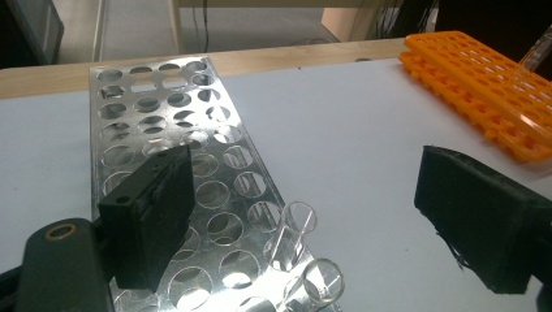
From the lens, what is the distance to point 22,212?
0.219m

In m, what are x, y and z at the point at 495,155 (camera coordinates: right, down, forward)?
(0.261, -0.001, 0.333)

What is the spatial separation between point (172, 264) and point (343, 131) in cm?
24.7

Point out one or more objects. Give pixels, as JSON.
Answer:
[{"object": "clear glass tubes", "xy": [293, 234]}]

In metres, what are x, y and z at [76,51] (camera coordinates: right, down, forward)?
(-1.124, -0.592, 1.576)

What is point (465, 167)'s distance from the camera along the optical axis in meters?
0.079

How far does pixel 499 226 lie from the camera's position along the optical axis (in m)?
0.068

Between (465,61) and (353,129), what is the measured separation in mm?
206

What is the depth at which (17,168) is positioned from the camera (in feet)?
0.807

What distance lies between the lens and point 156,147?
0.184 m

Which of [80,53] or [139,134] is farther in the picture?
[80,53]

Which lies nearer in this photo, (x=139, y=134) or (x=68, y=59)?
(x=139, y=134)

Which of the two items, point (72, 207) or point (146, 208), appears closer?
point (146, 208)

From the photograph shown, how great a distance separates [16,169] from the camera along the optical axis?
245 millimetres

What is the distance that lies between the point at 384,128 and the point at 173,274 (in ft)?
0.963

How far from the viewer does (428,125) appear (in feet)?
1.178

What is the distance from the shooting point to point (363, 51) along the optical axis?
1.711 ft

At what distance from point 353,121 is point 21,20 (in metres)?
1.337
